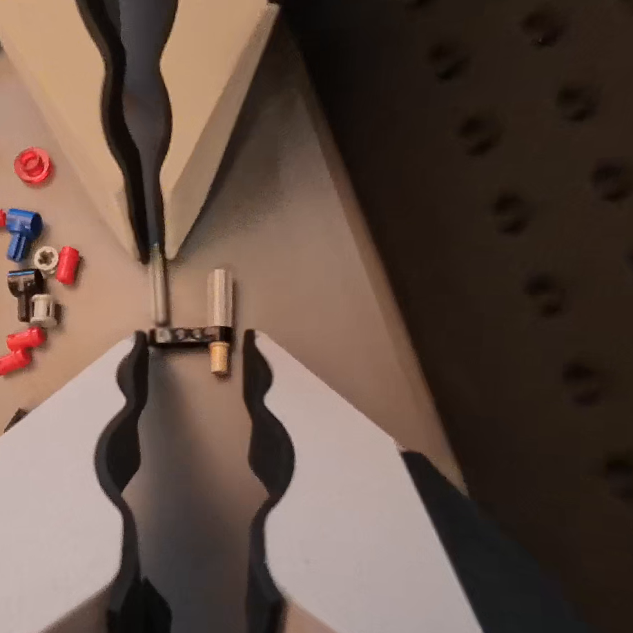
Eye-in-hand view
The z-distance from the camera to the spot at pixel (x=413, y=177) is 15.5 cm.
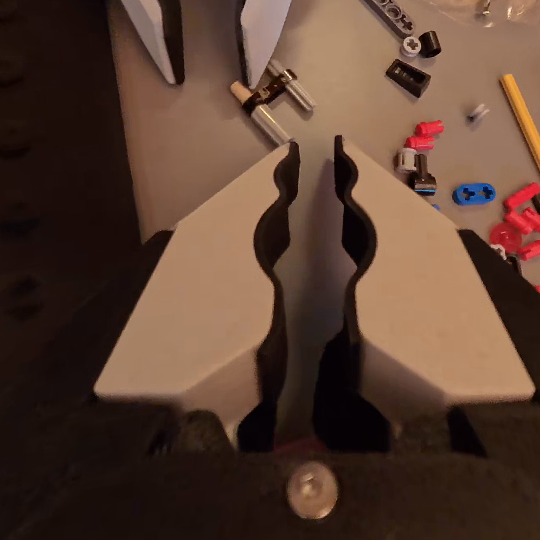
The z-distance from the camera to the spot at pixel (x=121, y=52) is 15.1 cm.
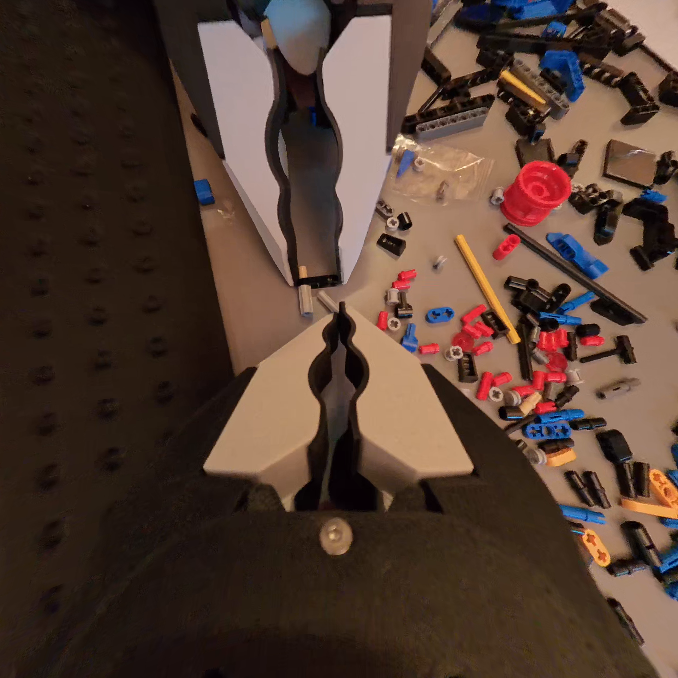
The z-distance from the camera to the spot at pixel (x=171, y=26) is 10.0 cm.
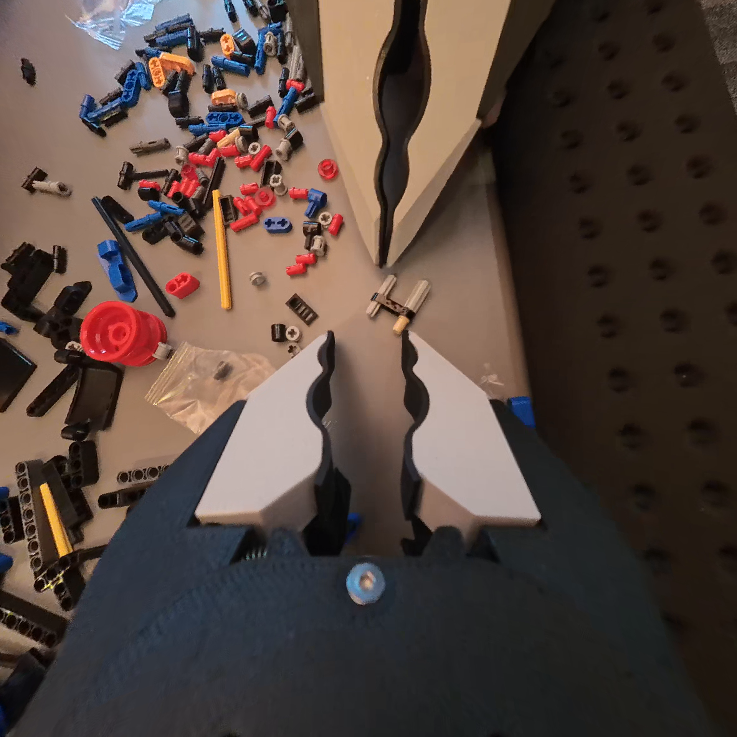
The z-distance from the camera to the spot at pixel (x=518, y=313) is 14.9 cm.
